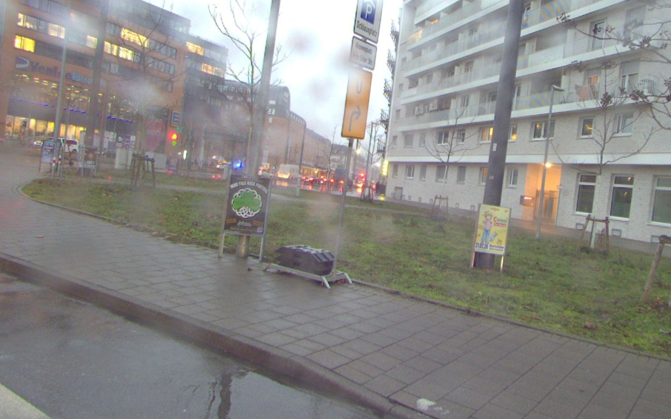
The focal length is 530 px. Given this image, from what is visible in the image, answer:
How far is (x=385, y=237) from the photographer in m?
13.9

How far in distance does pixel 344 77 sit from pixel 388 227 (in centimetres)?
1011

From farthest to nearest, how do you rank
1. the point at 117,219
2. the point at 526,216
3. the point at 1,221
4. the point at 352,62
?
the point at 526,216 > the point at 117,219 > the point at 1,221 > the point at 352,62

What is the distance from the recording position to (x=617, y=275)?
1082 centimetres

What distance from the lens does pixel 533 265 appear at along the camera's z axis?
11.0 meters

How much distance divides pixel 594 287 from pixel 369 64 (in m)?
5.73

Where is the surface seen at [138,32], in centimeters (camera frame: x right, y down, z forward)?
(-619, -542, 1776)

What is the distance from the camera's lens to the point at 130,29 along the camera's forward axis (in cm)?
1773

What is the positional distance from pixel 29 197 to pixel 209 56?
17.4ft

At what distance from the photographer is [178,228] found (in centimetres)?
1058

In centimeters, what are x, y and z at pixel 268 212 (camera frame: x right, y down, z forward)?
(-101, 4, 849)

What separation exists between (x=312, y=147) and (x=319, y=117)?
0.39 m

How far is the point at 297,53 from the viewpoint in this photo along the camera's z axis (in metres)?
7.01

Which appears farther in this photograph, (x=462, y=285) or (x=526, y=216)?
(x=526, y=216)

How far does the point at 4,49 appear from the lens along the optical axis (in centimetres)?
8228

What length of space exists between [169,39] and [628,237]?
76.8ft

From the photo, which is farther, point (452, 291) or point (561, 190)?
point (561, 190)

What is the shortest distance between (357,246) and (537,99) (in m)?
26.1

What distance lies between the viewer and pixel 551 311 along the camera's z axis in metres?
7.18

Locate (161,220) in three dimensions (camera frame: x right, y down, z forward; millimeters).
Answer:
(-3547, 196, 11592)

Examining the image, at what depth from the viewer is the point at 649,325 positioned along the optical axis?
21.5ft

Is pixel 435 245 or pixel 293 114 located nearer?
pixel 293 114

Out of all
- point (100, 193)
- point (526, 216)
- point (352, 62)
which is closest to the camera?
point (352, 62)
